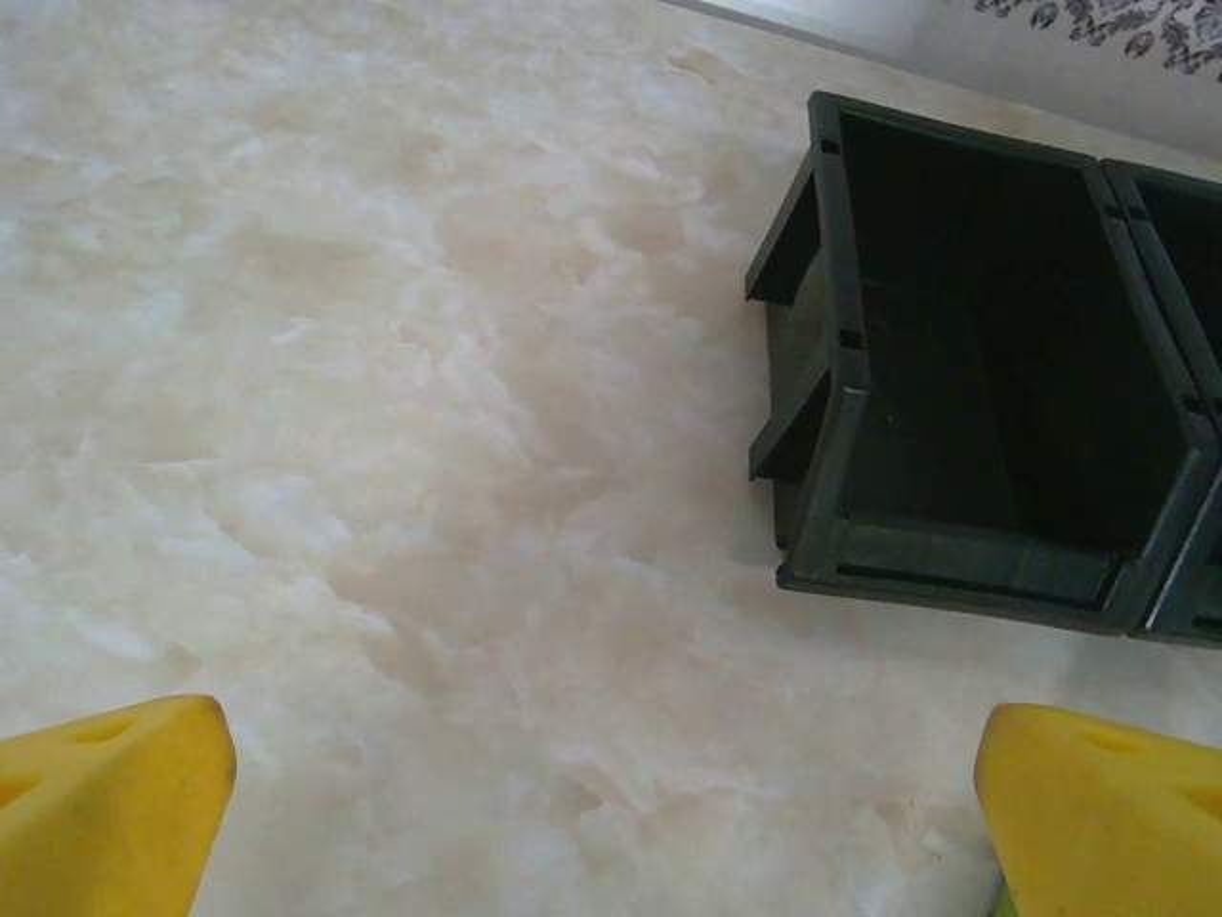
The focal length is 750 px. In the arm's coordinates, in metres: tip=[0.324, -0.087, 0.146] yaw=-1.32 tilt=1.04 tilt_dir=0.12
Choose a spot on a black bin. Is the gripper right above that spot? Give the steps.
Black bin: pixel (984, 461)
Spot straight below the gripper: (495, 849)
Error right in the picture ~ 0.183 m
Error up in the picture ~ 0.144 m
Picture right, in the arm's axes = (cos(yaw), sin(yaw)) = (cos(-1.32), sin(-1.32)) = (0.248, -0.969)
Picture up, in the arm's axes = (-sin(yaw), cos(yaw)) = (0.969, 0.248)
Move = error right * picture right + error up * picture up = 0.183 * (0.248, -0.969) + 0.144 * (0.969, 0.248) = (0.185, -0.142) m
Goal = tip + move = (0.324, -0.087) + (0.185, -0.142) = (0.509, -0.229) m
Length of the move = sqrt(0.185**2 + (-0.142)**2) = 0.233 m
Lined up (within 0.02 m)? 0.233 >= 0.02, so no
